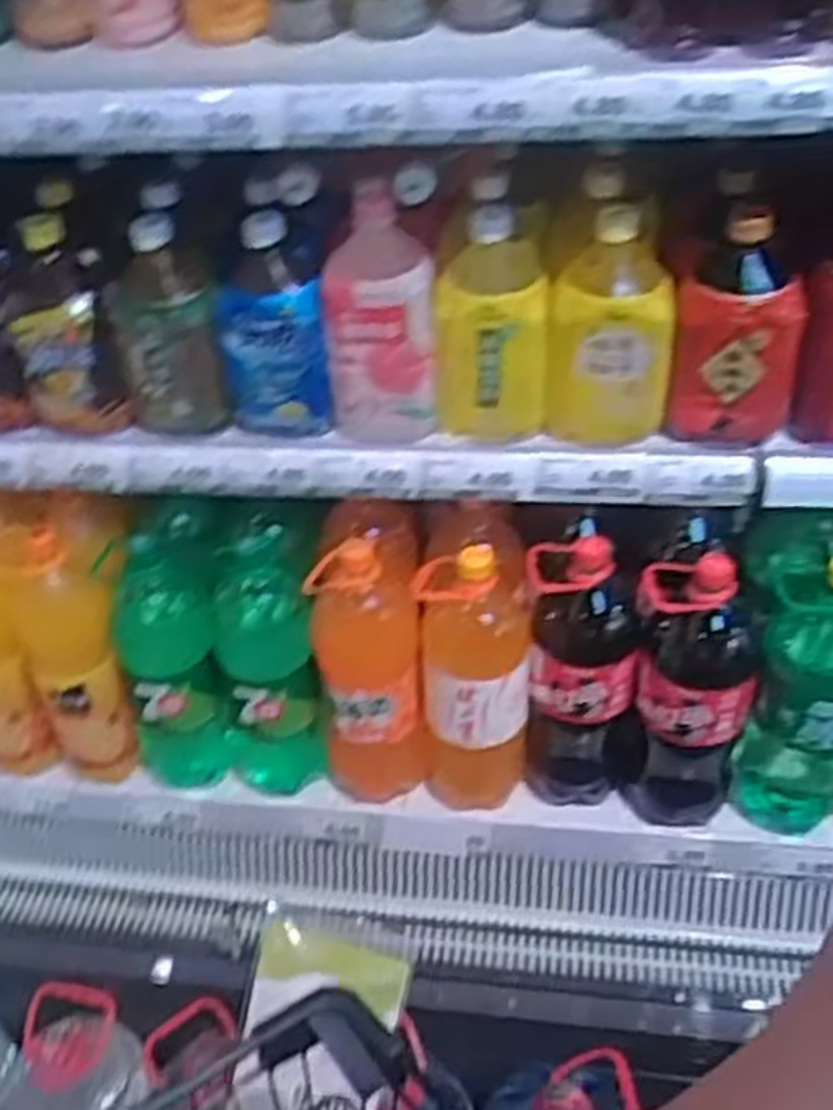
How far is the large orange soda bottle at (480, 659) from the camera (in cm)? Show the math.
Opposite edges: (470, 544), (484, 809)
Actual span ≈ 26.4 cm
Apparent span = √((484 - 470)² + (809 - 544)²) = 265 px
Focal length ≈ 1120 px
Distance = focal length · actual span / apparent span = 1120 · 26.4 / 265 = 111.6 cm
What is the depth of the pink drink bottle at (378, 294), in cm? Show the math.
Opposite edges: (378, 178), (378, 441)
Actual span ≈ 22.5 cm
Apparent span = 441 - 178 = 263 px
Distance = focal length · actual span / apparent span = 1120 · 22.5 / 263 = 95.8 cm
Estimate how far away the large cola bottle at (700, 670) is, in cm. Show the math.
Opposite edges: (707, 551), (686, 826)
Actual span ≈ 26.2 cm
Apparent span = √((707 - 686)² + (826 - 551)²) = 276 px
Distance = focal length · actual span / apparent span = 1120 · 26.2 / 276 = 106.3 cm
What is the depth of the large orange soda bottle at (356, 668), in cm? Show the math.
Opposite edges: (358, 499), (368, 802)
Actual span ≈ 30.9 cm
Apparent span = √((368 - 358)² + (802 - 499)²) = 303 px
Distance = focal length · actual span / apparent span = 1120 · 30.9 / 303 = 114.2 cm
